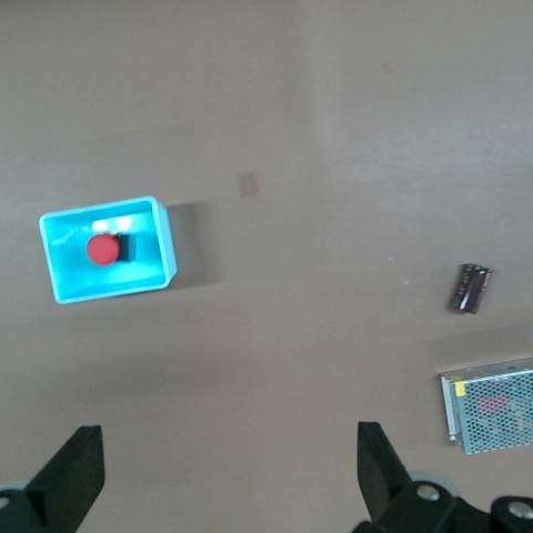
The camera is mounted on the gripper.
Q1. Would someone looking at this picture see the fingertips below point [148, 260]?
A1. Yes.

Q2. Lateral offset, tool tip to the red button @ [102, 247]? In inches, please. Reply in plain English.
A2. The sideways correction needed to align the end effector with the red button @ [102, 247] is 6.9 in to the left.

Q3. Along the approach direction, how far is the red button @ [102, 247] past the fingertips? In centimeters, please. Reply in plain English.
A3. The forward offset of the red button @ [102, 247] from the gripper's fingertips along the gripper's pointing direction is 34.7 cm.

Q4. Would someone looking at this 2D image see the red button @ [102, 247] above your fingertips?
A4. Yes.

